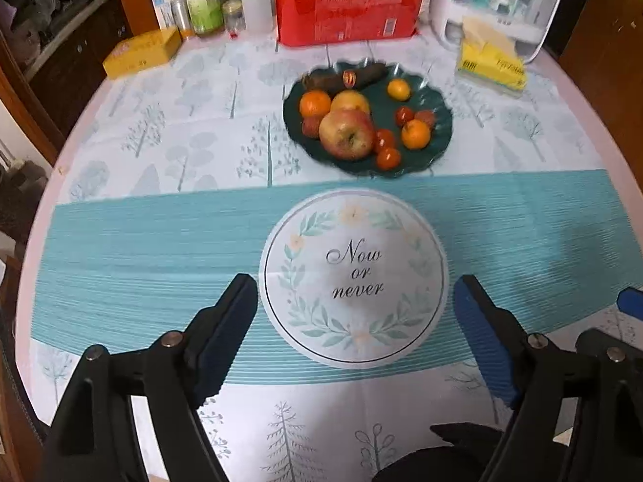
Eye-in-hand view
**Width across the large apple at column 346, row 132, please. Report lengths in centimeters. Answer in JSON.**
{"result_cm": 6}

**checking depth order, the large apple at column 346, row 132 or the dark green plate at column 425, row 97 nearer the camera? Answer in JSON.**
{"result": "large apple"}

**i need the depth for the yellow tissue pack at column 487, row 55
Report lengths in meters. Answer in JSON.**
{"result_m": 0.46}

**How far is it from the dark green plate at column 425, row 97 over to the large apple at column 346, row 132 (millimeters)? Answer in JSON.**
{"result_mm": 183}

